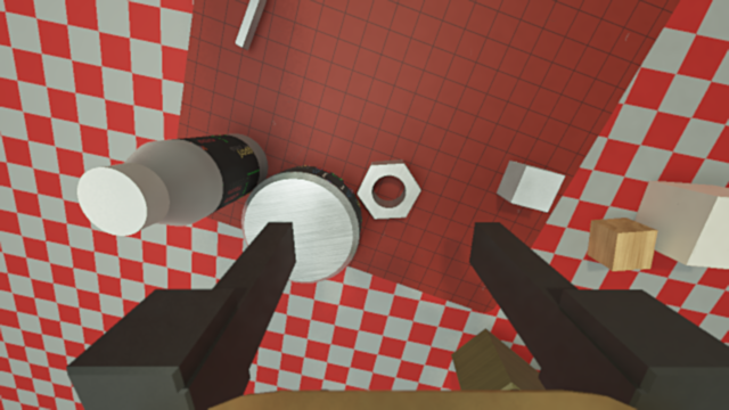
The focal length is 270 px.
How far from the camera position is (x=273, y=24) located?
186 mm

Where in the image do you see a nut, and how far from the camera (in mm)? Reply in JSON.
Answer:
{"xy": [394, 204], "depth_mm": 203}

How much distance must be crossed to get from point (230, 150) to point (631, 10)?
263 millimetres

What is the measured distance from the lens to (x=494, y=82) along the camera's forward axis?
0.611 feet

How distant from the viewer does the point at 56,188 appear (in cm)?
23.5

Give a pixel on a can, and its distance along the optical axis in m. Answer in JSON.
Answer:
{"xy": [312, 218], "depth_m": 0.188}

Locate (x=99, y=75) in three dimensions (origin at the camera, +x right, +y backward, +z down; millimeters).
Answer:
(-197, -204, -96)

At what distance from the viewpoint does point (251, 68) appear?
0.195 m

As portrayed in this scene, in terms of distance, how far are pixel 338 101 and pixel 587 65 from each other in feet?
0.543

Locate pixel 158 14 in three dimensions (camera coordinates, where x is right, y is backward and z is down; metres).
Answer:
(-0.142, -0.189, -0.131)

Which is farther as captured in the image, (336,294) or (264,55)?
(336,294)

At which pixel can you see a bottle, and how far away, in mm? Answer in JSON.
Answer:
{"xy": [172, 182], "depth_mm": 130}

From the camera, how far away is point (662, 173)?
0.642 feet

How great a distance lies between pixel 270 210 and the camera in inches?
7.41

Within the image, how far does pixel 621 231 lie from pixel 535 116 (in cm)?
9.7

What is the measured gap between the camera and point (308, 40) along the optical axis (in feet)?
0.614

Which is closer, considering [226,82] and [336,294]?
[226,82]

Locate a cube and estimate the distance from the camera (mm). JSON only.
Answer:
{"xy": [530, 186], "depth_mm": 180}

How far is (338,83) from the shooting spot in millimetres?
194

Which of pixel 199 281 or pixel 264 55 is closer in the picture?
pixel 264 55

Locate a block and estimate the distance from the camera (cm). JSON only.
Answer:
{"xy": [622, 244], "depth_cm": 18.7}
